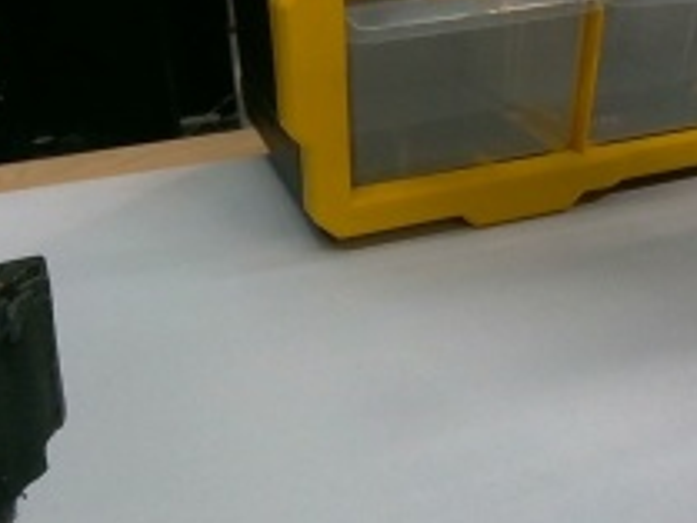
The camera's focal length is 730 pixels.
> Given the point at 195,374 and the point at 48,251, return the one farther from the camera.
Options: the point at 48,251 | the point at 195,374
the point at 48,251
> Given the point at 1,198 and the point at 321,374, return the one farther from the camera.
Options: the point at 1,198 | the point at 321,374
the point at 1,198
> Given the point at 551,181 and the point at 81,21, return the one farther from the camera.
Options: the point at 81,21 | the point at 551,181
the point at 81,21
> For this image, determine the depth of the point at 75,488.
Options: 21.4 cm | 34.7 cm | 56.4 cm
21.4 cm
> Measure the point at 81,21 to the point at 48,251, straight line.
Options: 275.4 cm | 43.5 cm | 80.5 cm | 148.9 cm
148.9 cm
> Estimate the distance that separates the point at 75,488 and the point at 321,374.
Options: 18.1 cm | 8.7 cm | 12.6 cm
8.7 cm
